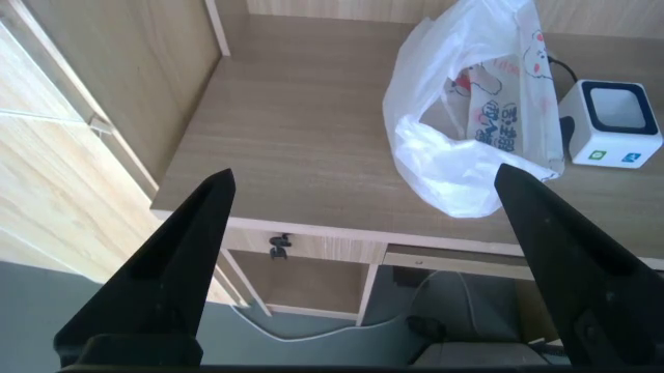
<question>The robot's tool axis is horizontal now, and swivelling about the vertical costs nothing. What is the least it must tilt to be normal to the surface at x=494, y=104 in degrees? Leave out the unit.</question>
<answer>79</answer>
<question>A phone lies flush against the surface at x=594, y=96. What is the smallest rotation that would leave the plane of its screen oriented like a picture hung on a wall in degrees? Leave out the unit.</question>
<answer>80</answer>
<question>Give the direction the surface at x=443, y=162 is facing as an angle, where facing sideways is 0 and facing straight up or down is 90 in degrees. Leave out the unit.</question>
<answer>46</answer>
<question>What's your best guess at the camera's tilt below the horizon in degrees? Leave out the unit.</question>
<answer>56</answer>
